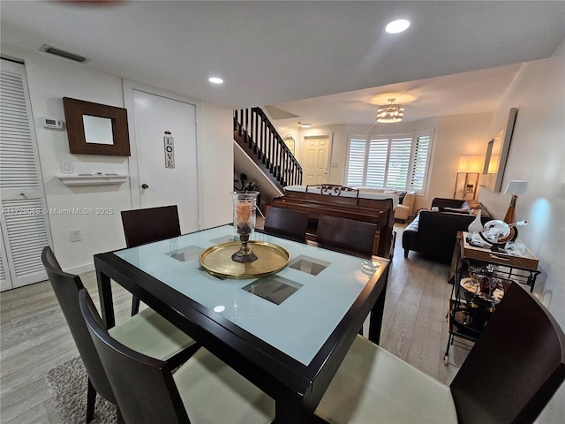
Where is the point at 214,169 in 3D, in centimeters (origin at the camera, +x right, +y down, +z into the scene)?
(-112, -71, 383)

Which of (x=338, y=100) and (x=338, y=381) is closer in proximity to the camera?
(x=338, y=381)

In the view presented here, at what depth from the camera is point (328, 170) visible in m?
6.98

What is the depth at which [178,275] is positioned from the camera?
1.17 m

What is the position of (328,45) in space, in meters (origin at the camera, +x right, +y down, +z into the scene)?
(0.36, -1.30, 1.80)

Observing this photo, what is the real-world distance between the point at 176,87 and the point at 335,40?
2128 millimetres

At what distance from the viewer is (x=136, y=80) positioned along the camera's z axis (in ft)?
8.99

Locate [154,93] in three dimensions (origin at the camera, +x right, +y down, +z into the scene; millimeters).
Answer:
(-1641, -1517, 2951)

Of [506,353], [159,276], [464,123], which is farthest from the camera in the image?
[464,123]

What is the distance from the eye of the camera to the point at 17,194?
218 centimetres

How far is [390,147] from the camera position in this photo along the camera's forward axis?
6.38m

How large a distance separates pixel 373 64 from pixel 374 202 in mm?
1570

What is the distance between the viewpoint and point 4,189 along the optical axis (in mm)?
2115

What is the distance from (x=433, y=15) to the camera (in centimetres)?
142

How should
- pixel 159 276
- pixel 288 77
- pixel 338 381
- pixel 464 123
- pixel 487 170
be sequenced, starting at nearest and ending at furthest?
pixel 338 381 → pixel 159 276 → pixel 288 77 → pixel 487 170 → pixel 464 123

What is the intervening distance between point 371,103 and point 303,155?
10.9 feet

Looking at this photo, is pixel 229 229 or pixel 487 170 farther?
pixel 487 170

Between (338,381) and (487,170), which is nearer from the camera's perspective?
(338,381)

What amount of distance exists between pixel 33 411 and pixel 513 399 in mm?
2073

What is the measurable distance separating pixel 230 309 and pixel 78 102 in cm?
282

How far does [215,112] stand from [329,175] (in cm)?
417

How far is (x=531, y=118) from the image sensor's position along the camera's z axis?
2266 mm

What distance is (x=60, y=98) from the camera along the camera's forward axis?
2.29m
